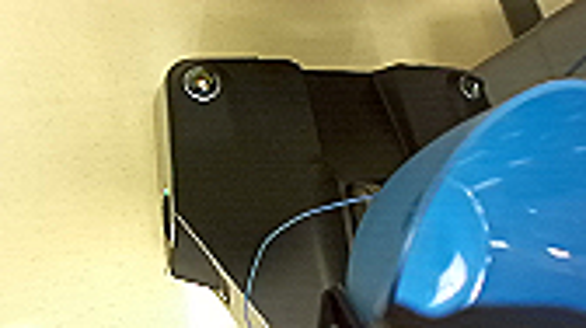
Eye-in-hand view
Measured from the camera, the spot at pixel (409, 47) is 104.3 centimetres away.
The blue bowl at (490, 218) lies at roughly 17.3 centimetres from the camera.
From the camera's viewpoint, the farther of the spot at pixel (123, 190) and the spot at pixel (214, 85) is the spot at pixel (123, 190).
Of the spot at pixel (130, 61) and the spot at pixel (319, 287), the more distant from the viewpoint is the spot at pixel (130, 61).
